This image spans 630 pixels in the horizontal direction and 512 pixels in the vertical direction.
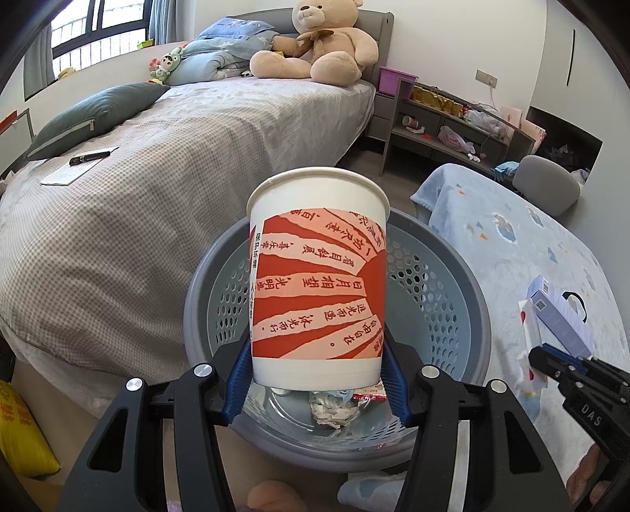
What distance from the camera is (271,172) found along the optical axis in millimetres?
544

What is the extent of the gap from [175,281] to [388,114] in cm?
152.0

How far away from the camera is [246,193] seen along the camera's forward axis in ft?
1.61

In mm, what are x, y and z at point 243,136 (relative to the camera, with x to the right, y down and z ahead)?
(-143, -262, 412)

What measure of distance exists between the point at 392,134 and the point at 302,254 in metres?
1.32

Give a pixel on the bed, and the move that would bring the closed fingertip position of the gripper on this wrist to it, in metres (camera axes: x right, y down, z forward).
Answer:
(158, 177), offset (-0.227, -0.165, 0.145)

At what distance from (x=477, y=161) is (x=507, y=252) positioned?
1091 millimetres

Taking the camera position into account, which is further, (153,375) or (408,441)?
(153,375)

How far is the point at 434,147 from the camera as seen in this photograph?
3.449 feet

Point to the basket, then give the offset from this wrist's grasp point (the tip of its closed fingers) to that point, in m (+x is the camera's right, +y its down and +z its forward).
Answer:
(453, 299), offset (0.141, -0.003, 0.089)

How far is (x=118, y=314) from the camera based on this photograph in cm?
25.7

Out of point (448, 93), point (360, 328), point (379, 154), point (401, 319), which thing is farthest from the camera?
point (379, 154)

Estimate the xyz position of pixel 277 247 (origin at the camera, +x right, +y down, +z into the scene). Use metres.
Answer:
(-0.016, -0.009, 0.095)

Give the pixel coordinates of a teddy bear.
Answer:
[315,43]

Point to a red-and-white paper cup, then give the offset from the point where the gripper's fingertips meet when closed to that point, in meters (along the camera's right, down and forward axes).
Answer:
(319, 284), offset (0.001, -0.029, -0.042)

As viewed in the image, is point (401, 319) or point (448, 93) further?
point (448, 93)

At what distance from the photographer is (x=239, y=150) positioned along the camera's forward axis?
414mm

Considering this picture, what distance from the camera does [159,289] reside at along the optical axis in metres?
0.33

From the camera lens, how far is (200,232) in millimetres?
385

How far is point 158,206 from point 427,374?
371 millimetres

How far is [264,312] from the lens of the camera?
0.09 m
